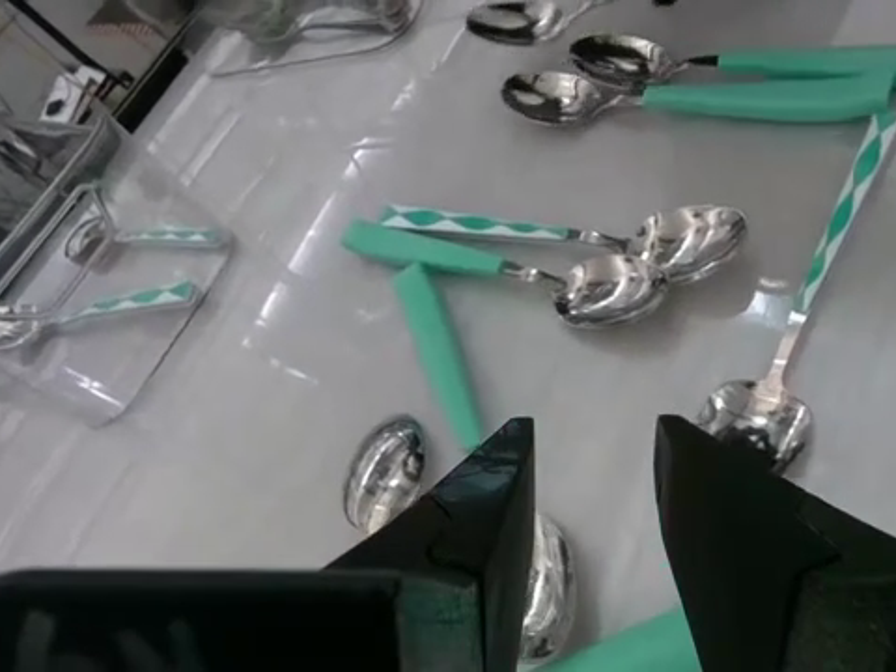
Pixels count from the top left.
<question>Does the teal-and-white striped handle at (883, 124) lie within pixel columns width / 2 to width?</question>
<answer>Yes</answer>
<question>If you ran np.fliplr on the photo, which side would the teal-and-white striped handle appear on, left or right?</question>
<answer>Left</answer>
